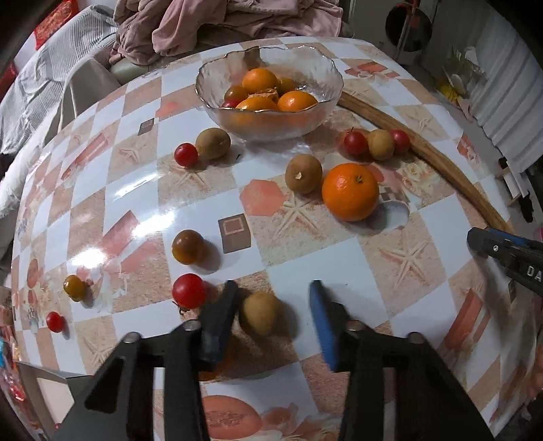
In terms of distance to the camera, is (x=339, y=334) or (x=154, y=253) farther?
(x=154, y=253)

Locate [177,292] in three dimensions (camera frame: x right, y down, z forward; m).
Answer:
(-0.056, 0.036, 0.111)

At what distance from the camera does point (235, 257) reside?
135 millimetres

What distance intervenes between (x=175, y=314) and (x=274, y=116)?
14.6 cm

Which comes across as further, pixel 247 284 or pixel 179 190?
pixel 179 190

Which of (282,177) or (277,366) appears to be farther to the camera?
(282,177)

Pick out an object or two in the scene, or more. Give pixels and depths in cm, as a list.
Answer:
- small tan fruit (259, 313): 10.6 cm
- table (305, 237): 13.9 cm

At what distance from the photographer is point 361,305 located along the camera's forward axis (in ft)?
0.401

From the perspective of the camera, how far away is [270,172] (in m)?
0.156

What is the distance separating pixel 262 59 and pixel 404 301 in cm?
26.0

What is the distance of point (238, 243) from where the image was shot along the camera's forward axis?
0.138m

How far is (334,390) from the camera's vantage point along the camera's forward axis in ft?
0.338

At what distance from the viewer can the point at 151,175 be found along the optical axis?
161 mm

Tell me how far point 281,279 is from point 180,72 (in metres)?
0.316

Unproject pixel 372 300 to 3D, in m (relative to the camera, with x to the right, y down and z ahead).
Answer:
(0.065, 0.046, 0.123)

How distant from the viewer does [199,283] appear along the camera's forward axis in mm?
116

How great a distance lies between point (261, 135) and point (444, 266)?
0.179 m

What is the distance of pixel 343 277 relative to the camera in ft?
0.423
